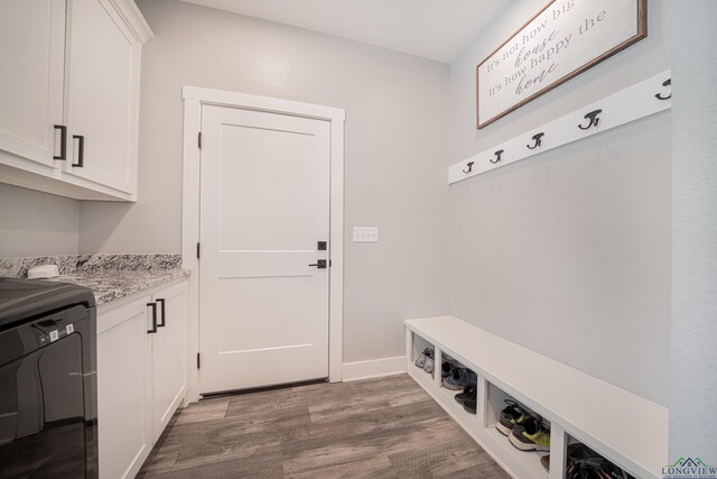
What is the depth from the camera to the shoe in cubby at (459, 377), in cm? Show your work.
Edges: (442, 385), (475, 373)
Physical size parallel to the image plane ~ 24.1 cm
Apparent size = sqrt((475 - 442)**2 + (385 - 373)**2) = 35 px
Focal length ~ 260 px
Depth = focal length * physical size / apparent size = 260 * 24.1 / 35 = 179.0 cm
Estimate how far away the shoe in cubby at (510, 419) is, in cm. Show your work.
Edges: (518, 404), (496, 429)
Physical size parallel to the image plane ~ 17.5 cm
Apparent size = sqrt((518 - 496)**2 + (429 - 404)**2) = 33 px
Depth = focal length * physical size / apparent size = 260 * 17.5 / 33 = 137.9 cm
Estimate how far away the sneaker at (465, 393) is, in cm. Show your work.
Edges: (454, 397), (477, 390)
Physical size parallel to the image plane ~ 15.1 cm
Apparent size = sqrt((477 - 454)**2 + (397 - 390)**2) = 24 px
Depth = focal length * physical size / apparent size = 260 * 15.1 / 24 = 163.6 cm
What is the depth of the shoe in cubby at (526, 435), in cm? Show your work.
Edges: (508, 435), (550, 435)
Physical size parallel to the image plane ~ 20.3 cm
Apparent size = 550 - 508 = 42 px
Depth = focal length * physical size / apparent size = 260 * 20.3 / 42 = 125.7 cm
